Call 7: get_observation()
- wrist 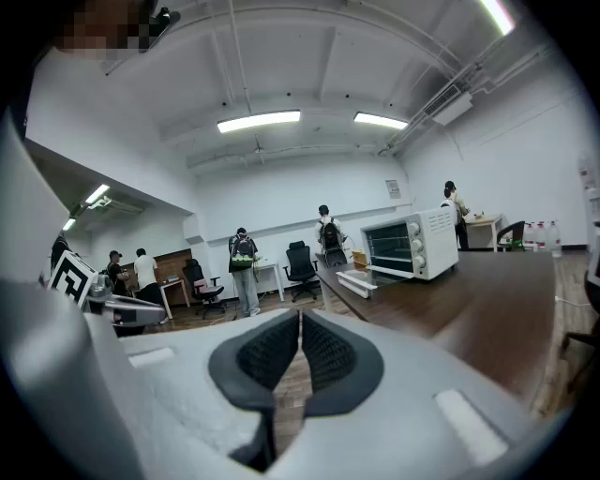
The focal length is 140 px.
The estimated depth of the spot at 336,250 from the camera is 2.15 meters.
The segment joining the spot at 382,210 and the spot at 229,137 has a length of 3.89 meters.
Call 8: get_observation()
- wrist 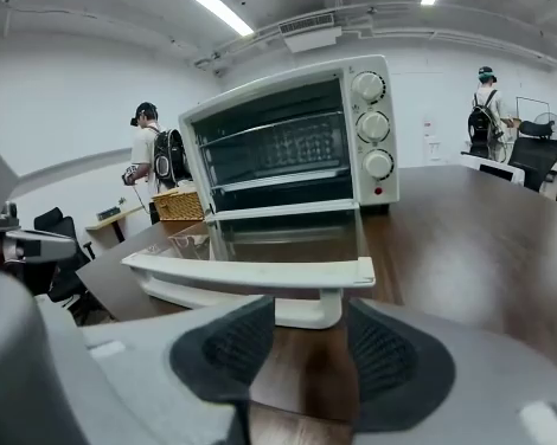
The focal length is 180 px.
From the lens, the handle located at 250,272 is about 0.14 meters away.
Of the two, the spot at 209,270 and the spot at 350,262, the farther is the spot at 209,270.
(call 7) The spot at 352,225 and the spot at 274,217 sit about 1.82 meters from each other.
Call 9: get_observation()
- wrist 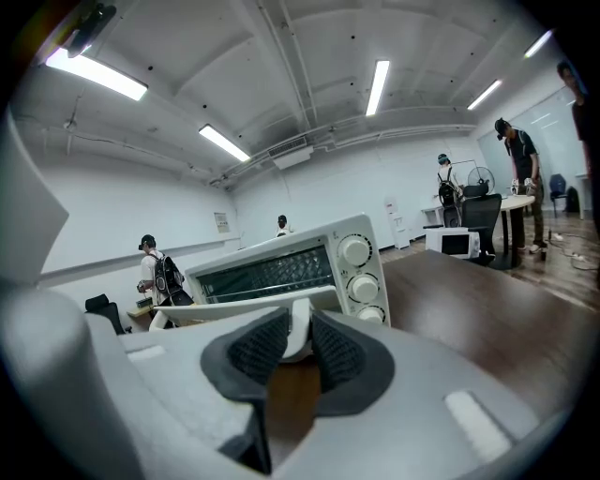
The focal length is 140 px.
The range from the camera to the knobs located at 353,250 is 0.20 meters.
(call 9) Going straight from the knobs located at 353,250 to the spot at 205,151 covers 3.53 meters.
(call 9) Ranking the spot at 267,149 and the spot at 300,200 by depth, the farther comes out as the spot at 300,200.
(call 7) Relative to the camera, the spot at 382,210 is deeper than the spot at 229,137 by 1.12 meters.
